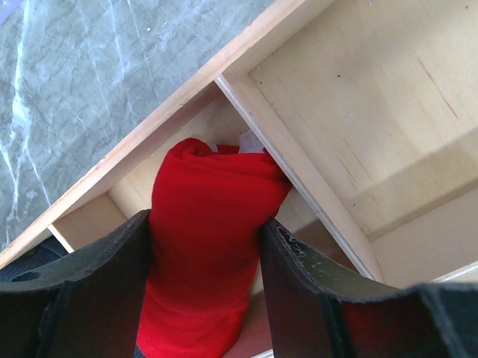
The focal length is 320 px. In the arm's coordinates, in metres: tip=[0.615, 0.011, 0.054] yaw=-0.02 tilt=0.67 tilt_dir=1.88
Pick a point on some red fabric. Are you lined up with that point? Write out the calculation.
Red fabric: pixel (219, 190)
Going straight down, the gripper lands at: (207, 218)
Error right in the picture ≈ 0.013 m
Error up in the picture ≈ 0.021 m
Picture right, in the arm's axes = (cos(yaw), sin(yaw)) = (cos(-0.02), sin(-0.02)) = (1.000, -0.020)
Picture up, in the arm's axes = (-sin(yaw), cos(yaw)) = (0.020, 1.000)
Move = error right × picture right + error up × picture up = 0.013 × (1.000, -0.020) + 0.021 × (0.020, 1.000) = (0.013, 0.021) m
New position = tip + move = (0.615, 0.011) + (0.013, 0.021) = (0.628, 0.032) m
Length of the move = √(0.013² + 0.021²) = 0.025 m
Lined up (within 0.02 m)? 0.025 ≥ 0.02, so no
